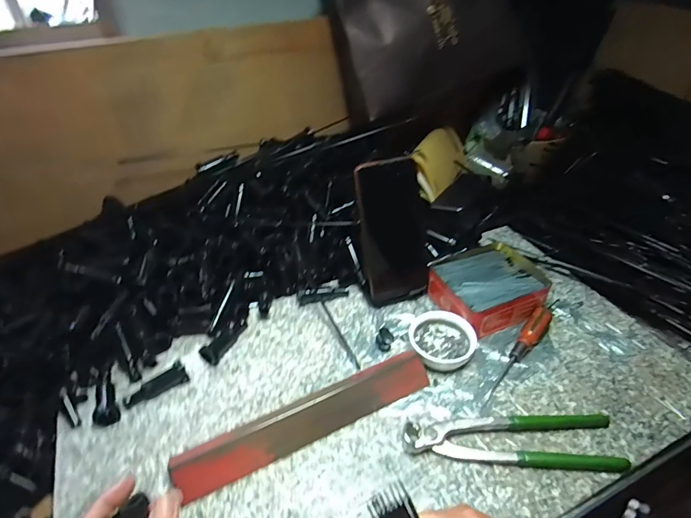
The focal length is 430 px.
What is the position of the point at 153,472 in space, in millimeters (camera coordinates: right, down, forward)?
(-176, 196, 391)

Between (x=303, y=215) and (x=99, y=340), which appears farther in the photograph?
(x=303, y=215)

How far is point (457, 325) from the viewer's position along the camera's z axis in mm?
500

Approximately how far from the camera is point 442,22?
2.015ft

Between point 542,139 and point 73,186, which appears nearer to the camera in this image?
point 73,186

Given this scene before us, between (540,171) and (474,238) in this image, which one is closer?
(474,238)

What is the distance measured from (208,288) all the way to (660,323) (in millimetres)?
569

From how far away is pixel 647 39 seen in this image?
0.72 meters

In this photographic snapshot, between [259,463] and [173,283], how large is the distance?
0.768 feet

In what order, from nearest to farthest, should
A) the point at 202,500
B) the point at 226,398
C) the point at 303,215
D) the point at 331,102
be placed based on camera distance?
the point at 202,500
the point at 226,398
the point at 303,215
the point at 331,102

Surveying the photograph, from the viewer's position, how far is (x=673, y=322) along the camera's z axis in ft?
1.72

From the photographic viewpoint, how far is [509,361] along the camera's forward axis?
0.47m

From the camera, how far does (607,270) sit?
59.8 cm

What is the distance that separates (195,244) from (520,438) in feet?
1.41

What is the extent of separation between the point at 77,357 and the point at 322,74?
1.719ft

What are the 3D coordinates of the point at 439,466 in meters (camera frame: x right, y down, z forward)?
(0.086, 0.191, 0.391)

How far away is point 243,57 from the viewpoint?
634 mm

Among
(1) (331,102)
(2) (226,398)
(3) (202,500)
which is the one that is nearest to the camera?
(3) (202,500)

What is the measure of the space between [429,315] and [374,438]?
6.42 inches

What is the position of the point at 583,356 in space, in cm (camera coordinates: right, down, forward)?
(27.3, 11.2, 48.8)

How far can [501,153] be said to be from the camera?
0.78m

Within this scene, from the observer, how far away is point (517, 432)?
0.41 meters

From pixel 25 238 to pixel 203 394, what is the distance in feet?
1.30
